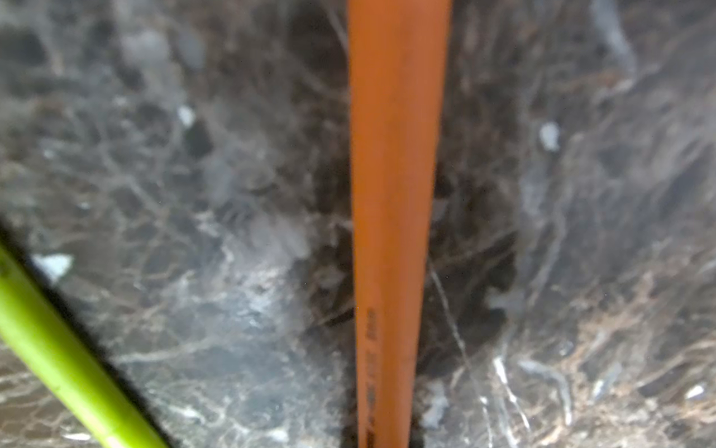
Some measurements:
* **depth difference (pixel (x=156, y=413) farther than pixel (x=232, y=213)):** 0.03 meters
* **estimated depth of pixel (x=506, y=305):** 0.07 meters
* **pixel (x=71, y=155) z distance from camera:** 0.06 meters
* **pixel (x=639, y=337) depth estimate:** 0.07 meters
* **depth of pixel (x=150, y=358):** 0.08 meters
* **pixel (x=223, y=185) camera range:** 0.06 meters
